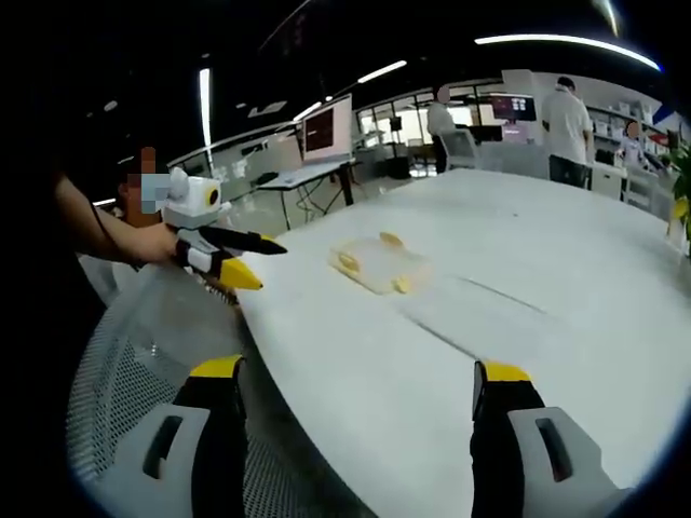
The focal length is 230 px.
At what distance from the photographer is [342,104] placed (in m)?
0.666

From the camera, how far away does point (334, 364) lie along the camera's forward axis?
232mm

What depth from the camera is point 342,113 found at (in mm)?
680

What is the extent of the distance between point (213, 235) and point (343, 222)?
38.5 centimetres

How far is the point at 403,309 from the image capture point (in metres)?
0.285

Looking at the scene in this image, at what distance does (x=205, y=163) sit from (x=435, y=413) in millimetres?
5792

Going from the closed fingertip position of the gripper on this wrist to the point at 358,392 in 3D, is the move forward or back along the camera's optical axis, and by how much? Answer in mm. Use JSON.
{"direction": "forward", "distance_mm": 68}

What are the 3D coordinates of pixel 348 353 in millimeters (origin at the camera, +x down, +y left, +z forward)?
(101, 7, 243)

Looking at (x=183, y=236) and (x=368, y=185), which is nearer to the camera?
(x=183, y=236)

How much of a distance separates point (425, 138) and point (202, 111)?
4.863m

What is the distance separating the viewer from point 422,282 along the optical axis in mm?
323

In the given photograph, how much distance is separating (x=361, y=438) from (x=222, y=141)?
18.845 ft

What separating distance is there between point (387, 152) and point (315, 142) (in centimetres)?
454.7

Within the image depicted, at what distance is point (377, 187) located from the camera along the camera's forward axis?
4.337 metres

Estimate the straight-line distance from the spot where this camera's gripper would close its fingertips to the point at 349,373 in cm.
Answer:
10.9

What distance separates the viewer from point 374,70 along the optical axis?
3769 mm

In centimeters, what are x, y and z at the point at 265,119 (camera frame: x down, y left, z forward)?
(-349.6, 215.9, 446.1)

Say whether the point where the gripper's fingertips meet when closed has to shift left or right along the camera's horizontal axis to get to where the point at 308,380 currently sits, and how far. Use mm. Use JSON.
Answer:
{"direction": "left", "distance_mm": 60}

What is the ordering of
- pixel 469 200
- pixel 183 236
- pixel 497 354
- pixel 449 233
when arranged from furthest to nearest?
pixel 469 200 > pixel 449 233 > pixel 183 236 > pixel 497 354

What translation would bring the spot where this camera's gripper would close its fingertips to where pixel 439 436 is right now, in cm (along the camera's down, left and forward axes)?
(8.7, -5.9, 1.0)

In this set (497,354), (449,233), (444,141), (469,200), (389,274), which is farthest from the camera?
(444,141)

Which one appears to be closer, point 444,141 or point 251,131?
point 444,141

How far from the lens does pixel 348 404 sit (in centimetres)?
18.6

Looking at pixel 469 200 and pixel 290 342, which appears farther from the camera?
pixel 469 200

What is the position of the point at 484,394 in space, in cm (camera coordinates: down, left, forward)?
(5.1, -5.0, 6.7)

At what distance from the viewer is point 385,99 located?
450.7 cm

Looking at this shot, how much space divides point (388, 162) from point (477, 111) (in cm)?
249.5
